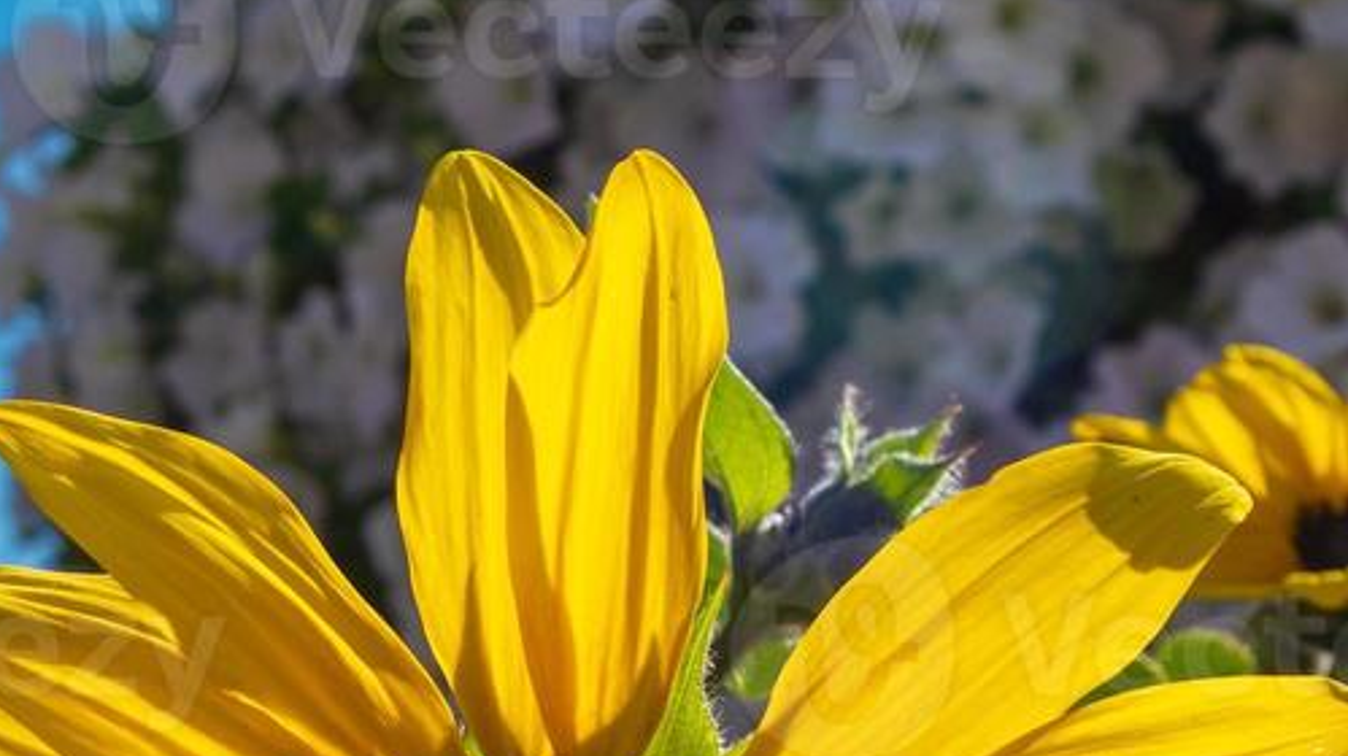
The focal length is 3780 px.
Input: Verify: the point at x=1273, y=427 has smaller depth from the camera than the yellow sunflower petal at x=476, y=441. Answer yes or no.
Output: No.
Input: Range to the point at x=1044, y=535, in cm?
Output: 31.9 cm.
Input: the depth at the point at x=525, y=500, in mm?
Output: 331 mm.
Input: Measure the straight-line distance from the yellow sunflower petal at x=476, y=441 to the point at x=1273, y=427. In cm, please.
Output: 18.3 cm.
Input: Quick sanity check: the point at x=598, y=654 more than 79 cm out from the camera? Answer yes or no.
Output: No.
